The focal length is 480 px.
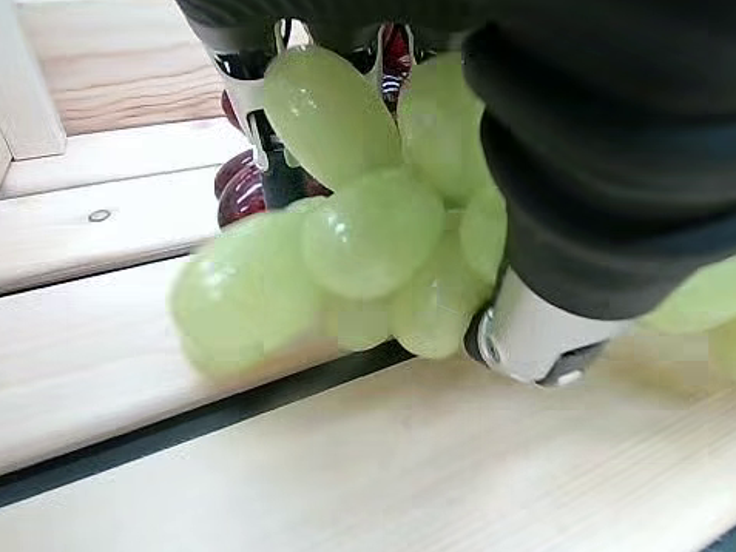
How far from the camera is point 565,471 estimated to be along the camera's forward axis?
0.098 meters

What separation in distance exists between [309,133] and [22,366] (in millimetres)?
99

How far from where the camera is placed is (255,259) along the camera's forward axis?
0.110 metres

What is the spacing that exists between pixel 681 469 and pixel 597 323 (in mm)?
52

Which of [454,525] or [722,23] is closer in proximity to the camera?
[722,23]

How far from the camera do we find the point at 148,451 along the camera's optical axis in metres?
0.117

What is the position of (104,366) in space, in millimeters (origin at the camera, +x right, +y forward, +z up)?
(-69, 136, -24)

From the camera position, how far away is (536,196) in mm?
62

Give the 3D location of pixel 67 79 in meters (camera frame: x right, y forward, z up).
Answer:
(-0.154, 0.279, 0.101)

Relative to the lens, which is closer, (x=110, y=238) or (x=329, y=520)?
(x=329, y=520)

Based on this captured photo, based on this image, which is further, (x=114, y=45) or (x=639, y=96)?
(x=114, y=45)

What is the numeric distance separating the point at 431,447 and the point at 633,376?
5.8 centimetres

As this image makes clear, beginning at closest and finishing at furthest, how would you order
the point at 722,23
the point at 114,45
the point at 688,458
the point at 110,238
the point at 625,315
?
the point at 722,23 → the point at 625,315 → the point at 688,458 → the point at 110,238 → the point at 114,45

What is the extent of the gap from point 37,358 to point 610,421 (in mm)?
149

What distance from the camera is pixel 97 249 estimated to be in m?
0.188

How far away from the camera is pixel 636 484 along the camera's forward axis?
94 millimetres

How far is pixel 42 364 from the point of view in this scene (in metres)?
0.137

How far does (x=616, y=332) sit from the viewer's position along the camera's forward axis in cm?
7.7

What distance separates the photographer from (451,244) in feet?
0.360

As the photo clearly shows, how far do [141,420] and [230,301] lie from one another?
4.2 centimetres

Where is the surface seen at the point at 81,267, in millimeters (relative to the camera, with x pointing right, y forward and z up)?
(-98, 181, 2)

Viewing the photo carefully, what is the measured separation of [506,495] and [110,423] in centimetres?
9.4

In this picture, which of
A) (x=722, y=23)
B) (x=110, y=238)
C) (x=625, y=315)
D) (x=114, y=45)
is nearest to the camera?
(x=722, y=23)
